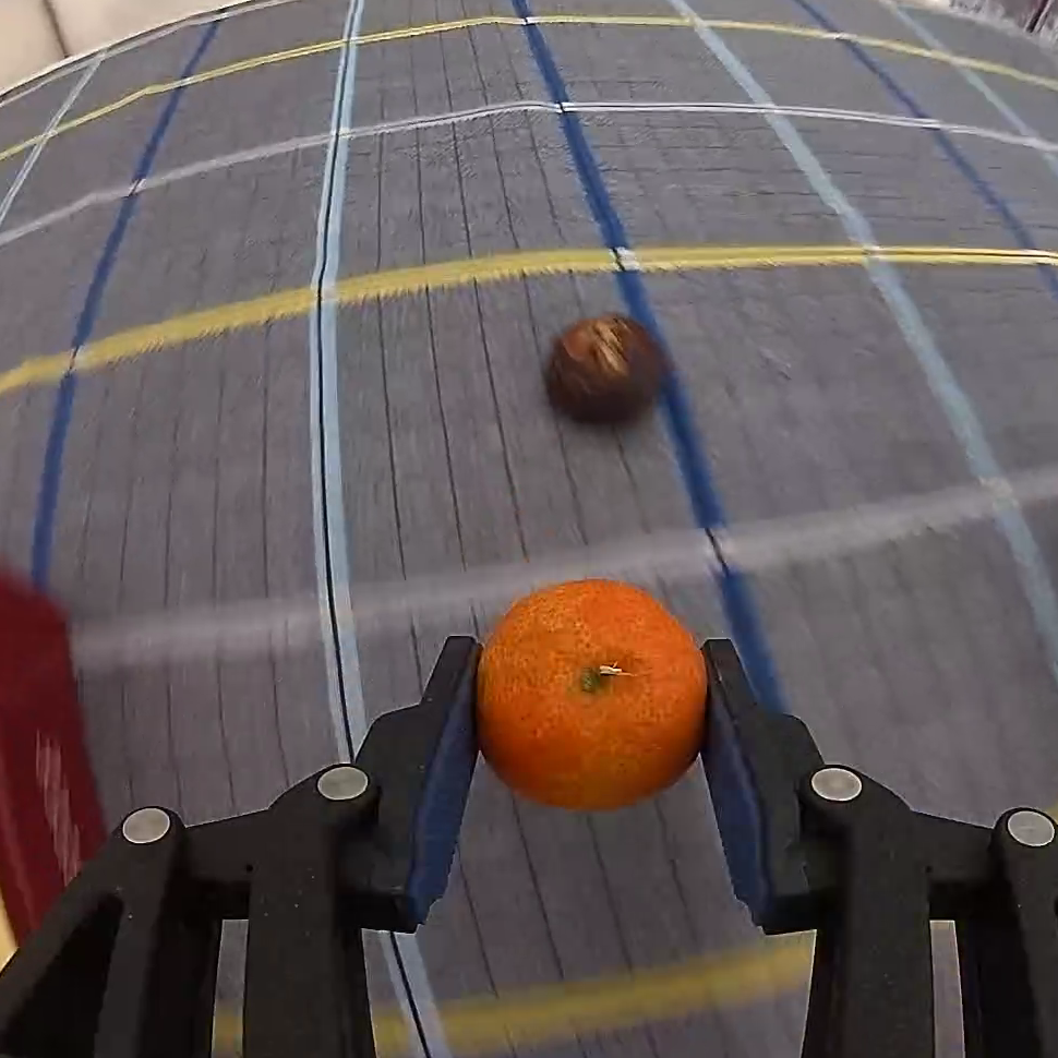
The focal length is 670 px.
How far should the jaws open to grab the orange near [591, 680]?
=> Somewhere near 3.5 cm.
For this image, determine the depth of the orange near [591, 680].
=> Its depth is about 9.3 cm.
